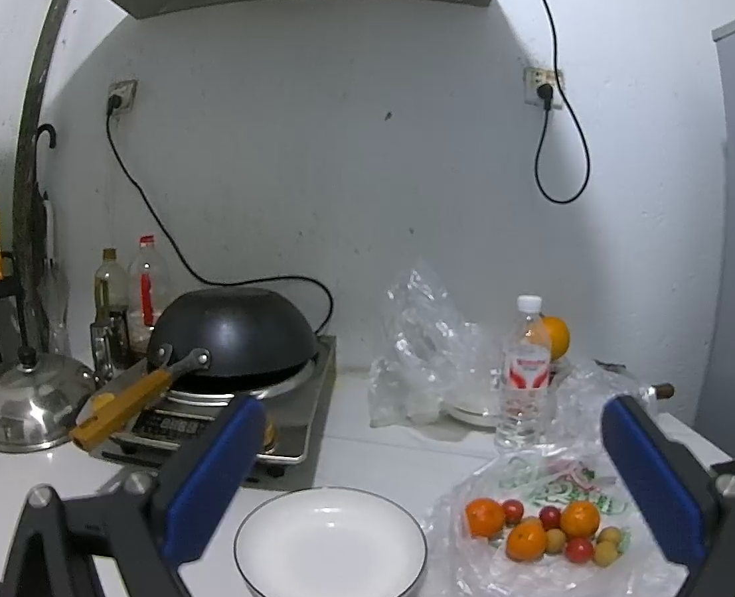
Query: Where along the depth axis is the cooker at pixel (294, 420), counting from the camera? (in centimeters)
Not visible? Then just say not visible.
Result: 47.9 cm
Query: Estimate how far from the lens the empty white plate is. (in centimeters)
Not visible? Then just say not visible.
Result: 34.2 cm
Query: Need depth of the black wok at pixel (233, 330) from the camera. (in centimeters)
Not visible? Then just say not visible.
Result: 57.8 cm
